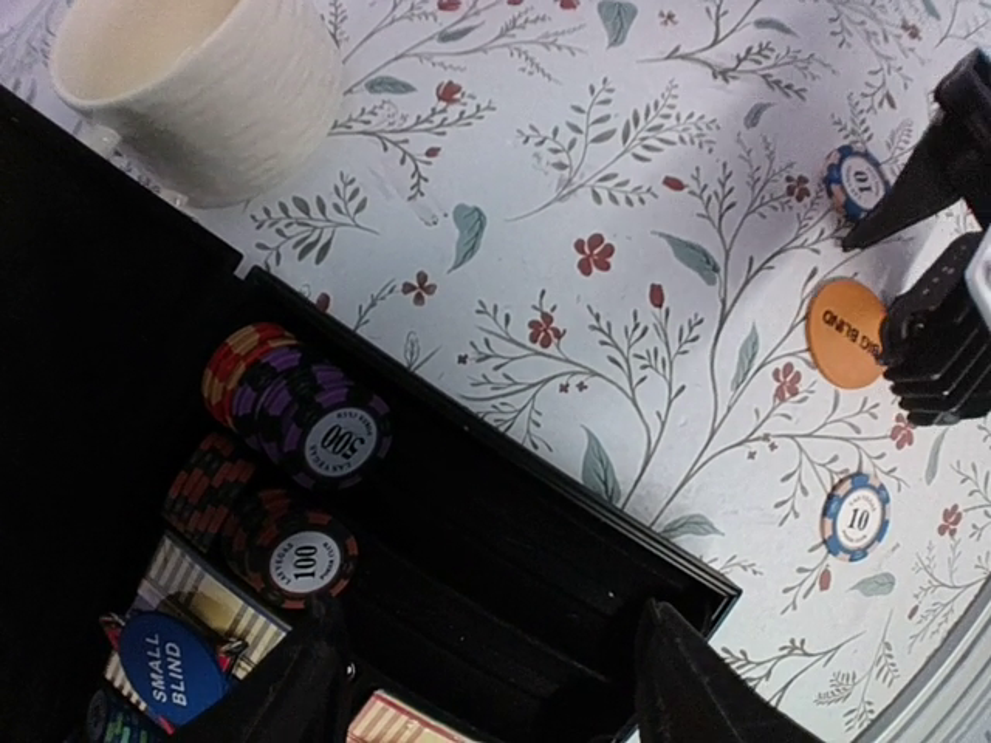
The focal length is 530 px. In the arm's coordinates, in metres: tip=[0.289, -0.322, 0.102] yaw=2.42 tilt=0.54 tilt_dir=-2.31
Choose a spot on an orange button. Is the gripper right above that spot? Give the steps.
Orange button: pixel (844, 318)
Where the gripper would land: (491, 531)
Offset right in the image ≈ 0.155 m
Offset up in the image ≈ 0.081 m
Image right, in the arm's axes = (cos(yaw), sin(yaw)) = (cos(2.42), sin(2.42)) = (-0.751, 0.661)
Image up, in the arm's axes = (-sin(yaw), cos(yaw)) = (-0.661, -0.751)
Move = offset right × image right + offset up × image up = 0.155 × (-0.751, 0.661) + 0.081 × (-0.661, -0.751) = (-0.170, 0.042) m
Goal = tip + move = (0.289, -0.322) + (-0.170, 0.042) = (0.119, -0.280) m
Length of the move = √((-0.170)² + 0.042²) = 0.175 m
Lined up (within 0.02 m)? 0.175 ≥ 0.02, so no
